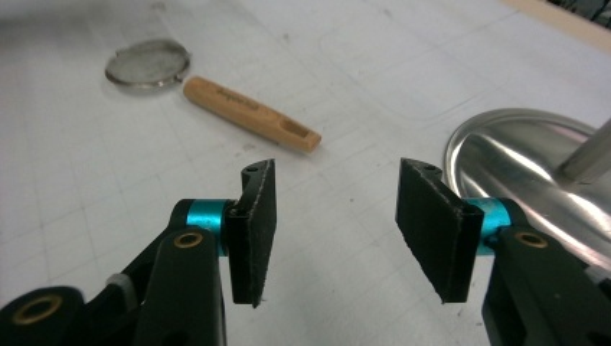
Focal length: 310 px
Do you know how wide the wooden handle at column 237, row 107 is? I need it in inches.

approximately 0.7 inches

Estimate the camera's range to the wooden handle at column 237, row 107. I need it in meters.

approximately 0.226 meters

